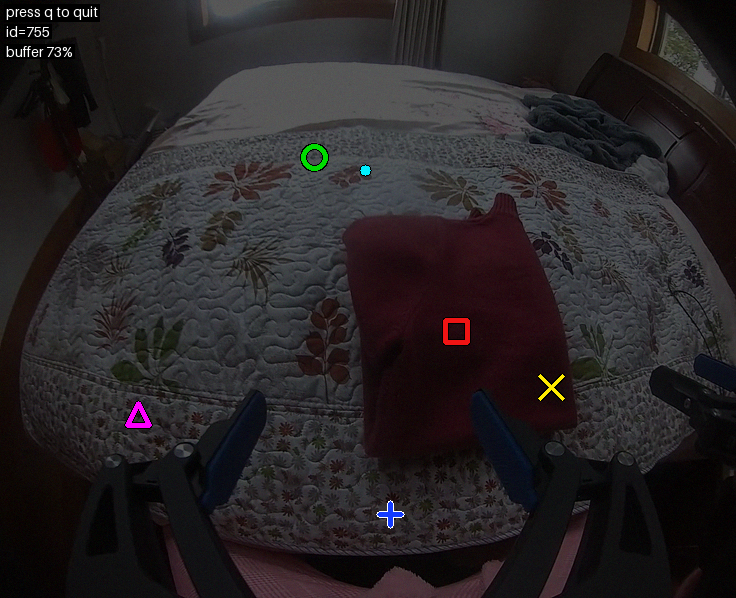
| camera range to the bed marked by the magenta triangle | 0.220 m |
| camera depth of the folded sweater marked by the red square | 0.253 m |
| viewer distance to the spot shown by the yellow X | 0.235 m |
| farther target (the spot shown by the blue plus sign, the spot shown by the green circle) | The spot shown by the green circle |
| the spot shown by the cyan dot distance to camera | 0.477 m |
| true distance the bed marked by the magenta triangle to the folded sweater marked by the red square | 0.349 m |
